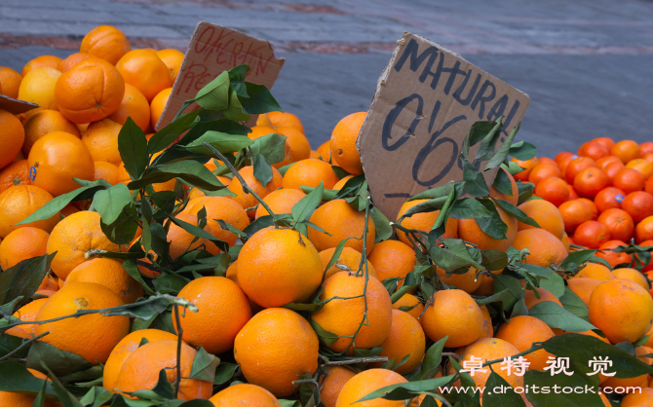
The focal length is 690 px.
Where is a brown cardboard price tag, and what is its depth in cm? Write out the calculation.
Location: (427, 120)
Edges: (370, 192), (472, 65)
Apparent size = sqrt((472 - 370)^2 + (192 - 65)^2) = 163 px
Real size ≈ 20.4 cm
Depth = focal length * real size / apparent size = 690 * 20.4 / 163 = 86.4 cm
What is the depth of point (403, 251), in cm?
79.2
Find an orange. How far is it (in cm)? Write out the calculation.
Location: (157, 361)
Edges: (123, 364), (212, 384)
Apparent size = sqrt((212 - 123)^2 + (384 - 364)^2) = 91 px
Real size ≈ 7.6 cm
Depth = focal length * real size / apparent size = 690 * 7.6 / 91 = 57.6 cm
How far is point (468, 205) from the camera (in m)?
0.74
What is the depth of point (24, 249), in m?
0.82
